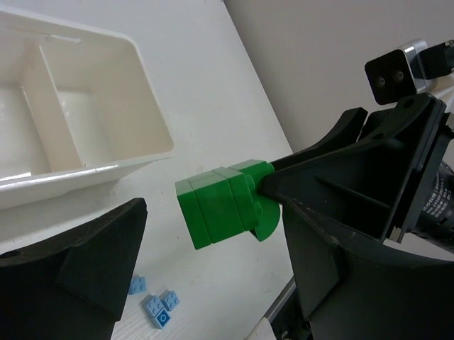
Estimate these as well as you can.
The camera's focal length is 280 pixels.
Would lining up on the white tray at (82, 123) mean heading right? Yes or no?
No.

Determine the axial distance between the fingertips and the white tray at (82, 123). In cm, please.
I'd say 16.6 centimeters.

